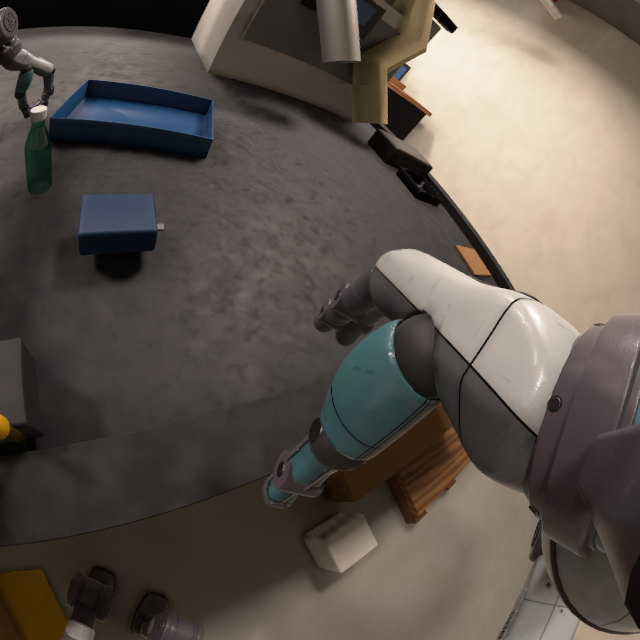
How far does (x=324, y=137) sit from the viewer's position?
109.1cm

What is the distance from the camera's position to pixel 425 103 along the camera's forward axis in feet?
13.089

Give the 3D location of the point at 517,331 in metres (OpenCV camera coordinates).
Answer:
(0.051, 0.003, 0.066)

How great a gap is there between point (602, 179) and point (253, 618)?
16.537 ft

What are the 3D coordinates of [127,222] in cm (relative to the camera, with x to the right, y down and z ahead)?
(-26.9, -13.6, 34.5)

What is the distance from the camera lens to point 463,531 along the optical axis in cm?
145.7

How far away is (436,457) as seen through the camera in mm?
1505

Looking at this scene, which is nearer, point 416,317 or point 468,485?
point 416,317

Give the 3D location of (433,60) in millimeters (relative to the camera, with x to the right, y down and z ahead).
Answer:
(1989, -4546, 3612)

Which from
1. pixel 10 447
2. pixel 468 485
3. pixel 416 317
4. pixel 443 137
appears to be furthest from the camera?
pixel 443 137

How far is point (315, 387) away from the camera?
15.82 inches

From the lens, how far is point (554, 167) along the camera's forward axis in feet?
9.054

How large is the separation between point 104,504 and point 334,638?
1398 millimetres

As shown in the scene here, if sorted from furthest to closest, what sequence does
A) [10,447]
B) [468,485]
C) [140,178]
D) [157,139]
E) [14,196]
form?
[468,485] → [157,139] → [140,178] → [14,196] → [10,447]

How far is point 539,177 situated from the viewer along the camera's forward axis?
9.722ft

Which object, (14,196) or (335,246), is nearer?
(14,196)

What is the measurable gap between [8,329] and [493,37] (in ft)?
19.853

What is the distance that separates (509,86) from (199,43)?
4.344m

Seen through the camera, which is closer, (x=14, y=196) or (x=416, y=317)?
(x=416, y=317)

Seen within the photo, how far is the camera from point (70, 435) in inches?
9.50

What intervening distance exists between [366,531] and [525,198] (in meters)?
4.227

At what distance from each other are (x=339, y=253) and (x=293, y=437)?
0.457m

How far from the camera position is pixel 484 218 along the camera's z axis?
372.5 centimetres
